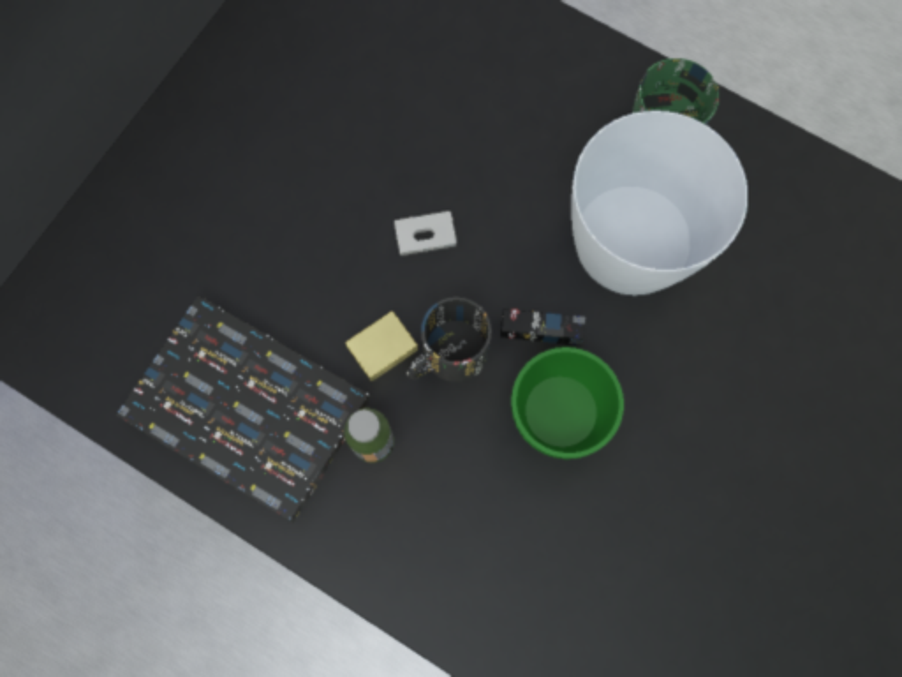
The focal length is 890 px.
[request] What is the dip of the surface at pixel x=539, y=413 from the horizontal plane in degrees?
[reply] 0
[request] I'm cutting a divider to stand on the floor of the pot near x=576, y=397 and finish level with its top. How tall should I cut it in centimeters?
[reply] 5.7
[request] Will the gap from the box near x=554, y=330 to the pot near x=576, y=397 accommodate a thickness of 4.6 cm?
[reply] No.
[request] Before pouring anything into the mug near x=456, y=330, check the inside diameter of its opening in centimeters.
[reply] 6.7
